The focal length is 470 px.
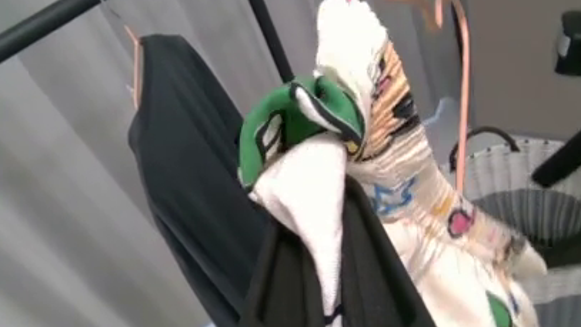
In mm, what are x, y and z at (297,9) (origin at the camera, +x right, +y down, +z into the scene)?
(21, -460, 1435)

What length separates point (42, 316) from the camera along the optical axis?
115.8cm

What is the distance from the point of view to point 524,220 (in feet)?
3.809

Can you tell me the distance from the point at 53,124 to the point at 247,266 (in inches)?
28.24

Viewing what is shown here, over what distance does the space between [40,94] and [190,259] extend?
737 mm

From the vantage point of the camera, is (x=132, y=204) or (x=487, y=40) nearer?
(x=132, y=204)

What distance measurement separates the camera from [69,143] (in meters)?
1.122

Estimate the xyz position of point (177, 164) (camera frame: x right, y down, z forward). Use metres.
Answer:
(-0.137, 0.003, 0.564)

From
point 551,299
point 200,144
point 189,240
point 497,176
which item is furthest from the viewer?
point 497,176

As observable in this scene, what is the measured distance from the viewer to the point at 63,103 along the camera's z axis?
3.583 ft

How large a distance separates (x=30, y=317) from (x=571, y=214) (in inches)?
52.86

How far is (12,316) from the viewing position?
1106 millimetres

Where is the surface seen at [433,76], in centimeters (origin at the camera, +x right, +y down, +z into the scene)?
(60.3, -36.2, 200.9)

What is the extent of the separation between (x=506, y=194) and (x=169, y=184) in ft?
2.920

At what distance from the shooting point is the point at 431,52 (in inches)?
76.67

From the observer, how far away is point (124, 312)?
1.305m

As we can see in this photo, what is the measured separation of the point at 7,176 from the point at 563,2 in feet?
5.253

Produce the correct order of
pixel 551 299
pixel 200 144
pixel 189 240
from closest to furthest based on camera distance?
pixel 189 240 → pixel 200 144 → pixel 551 299

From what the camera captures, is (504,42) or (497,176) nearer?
(497,176)

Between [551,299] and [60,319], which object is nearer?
[551,299]

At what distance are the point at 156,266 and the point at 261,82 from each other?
2.084 feet

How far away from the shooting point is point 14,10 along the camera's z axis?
0.955 meters

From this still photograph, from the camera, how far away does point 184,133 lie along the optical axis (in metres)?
0.609
